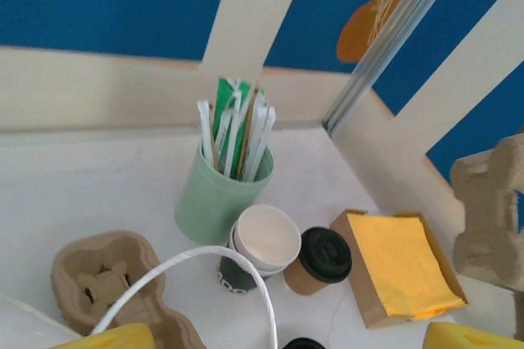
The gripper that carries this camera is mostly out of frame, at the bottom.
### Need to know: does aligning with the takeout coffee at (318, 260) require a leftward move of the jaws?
nope

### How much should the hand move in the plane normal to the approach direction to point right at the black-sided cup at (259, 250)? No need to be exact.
left: 31 millimetres, down: 160 millimetres

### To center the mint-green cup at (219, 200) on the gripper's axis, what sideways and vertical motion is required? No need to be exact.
left: 87 millimetres, down: 123 millimetres

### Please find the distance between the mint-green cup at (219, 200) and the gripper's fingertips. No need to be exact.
390 millimetres

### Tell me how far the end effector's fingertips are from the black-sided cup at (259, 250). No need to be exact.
339 millimetres

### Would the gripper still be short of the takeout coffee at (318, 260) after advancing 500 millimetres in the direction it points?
nope

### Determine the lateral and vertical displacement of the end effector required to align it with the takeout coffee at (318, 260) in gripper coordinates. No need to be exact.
right: 46 millimetres, down: 207 millimetres

